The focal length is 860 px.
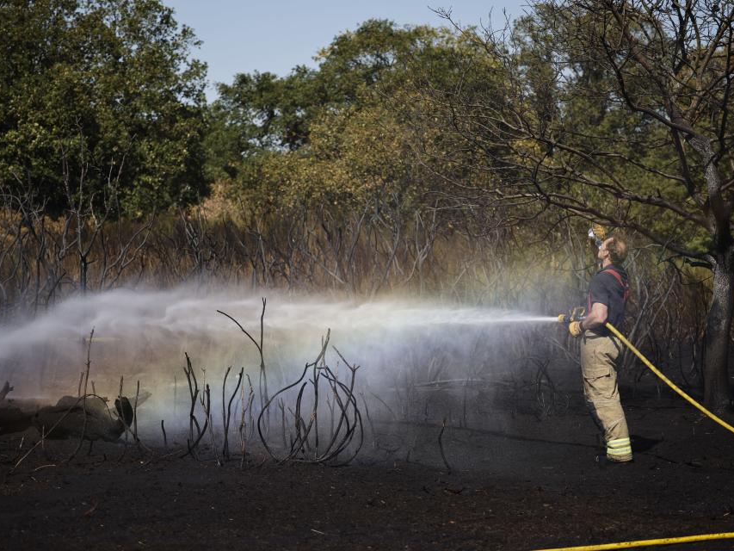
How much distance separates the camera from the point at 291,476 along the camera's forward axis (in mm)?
5804

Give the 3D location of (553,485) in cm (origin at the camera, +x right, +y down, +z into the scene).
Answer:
(128, 143, 586)

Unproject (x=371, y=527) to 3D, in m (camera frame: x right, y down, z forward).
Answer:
(0.02, 1.36, 4.62)

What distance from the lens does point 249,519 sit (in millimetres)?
4659

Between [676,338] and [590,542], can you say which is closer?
[590,542]

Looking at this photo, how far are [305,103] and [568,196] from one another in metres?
35.8

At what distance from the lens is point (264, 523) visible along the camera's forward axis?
15.1 feet

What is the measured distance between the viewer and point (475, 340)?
10870 millimetres

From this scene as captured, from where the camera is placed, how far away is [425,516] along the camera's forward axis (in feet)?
16.0

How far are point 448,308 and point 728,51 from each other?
172 inches

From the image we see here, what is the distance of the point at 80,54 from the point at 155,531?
25.4 metres

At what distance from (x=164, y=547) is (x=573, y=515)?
2312mm

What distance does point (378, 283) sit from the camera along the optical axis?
9.41m

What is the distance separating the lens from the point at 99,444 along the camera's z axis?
6.62 meters

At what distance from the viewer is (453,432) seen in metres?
7.61

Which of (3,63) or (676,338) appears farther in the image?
(3,63)

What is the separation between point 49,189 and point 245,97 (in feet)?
72.8

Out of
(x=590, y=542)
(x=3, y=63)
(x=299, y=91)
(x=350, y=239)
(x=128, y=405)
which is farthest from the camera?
(x=299, y=91)

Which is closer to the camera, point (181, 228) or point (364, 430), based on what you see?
point (364, 430)

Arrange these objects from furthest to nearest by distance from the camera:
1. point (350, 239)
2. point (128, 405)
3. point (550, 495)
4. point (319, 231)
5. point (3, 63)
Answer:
point (3, 63) → point (319, 231) → point (350, 239) → point (128, 405) → point (550, 495)

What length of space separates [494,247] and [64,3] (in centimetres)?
2179

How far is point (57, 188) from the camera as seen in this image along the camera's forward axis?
2508 cm

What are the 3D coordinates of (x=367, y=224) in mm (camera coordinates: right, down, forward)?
(0, -702, 11750)
